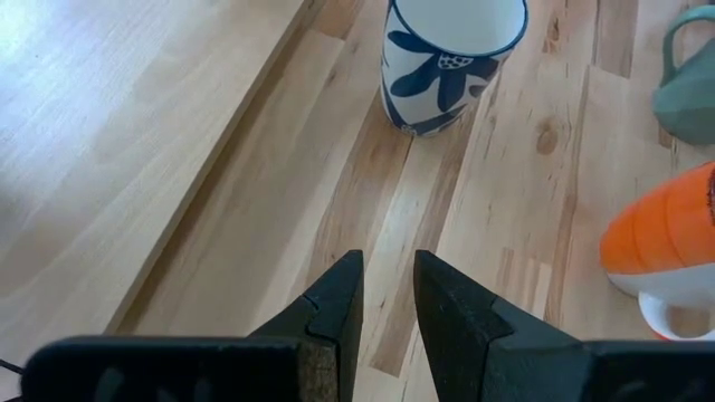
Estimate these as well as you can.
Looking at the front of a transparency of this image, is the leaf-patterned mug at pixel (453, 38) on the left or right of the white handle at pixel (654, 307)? Left.
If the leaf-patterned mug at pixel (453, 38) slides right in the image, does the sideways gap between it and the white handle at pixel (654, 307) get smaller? Yes.
